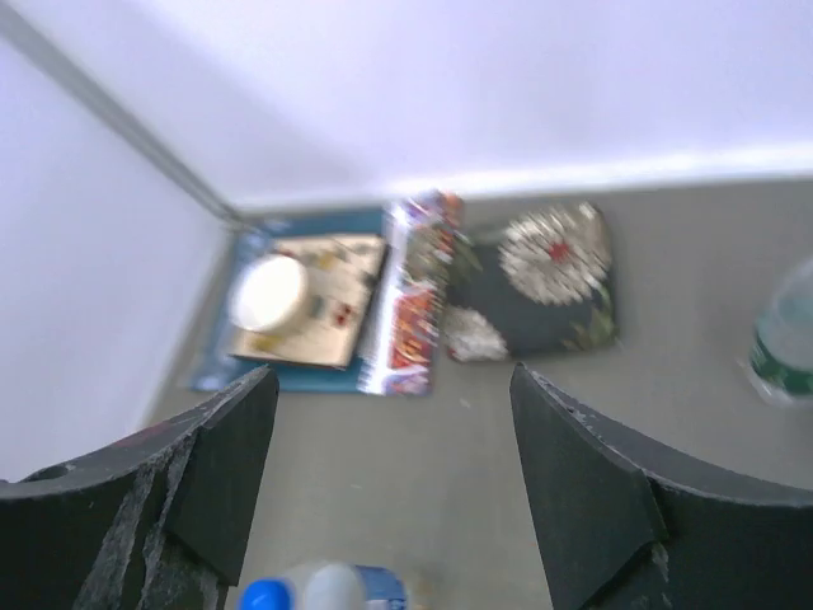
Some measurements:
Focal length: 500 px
Question: If a sideways scanning beam hits the cap at x=269, y=591 after the bottle at x=780, y=367, is it travelling toward the left or right?
Answer: Left.

Question: Would denying that the bottle at x=780, y=367 is to the left of the cap at x=269, y=591 be a mistake?
Answer: No.

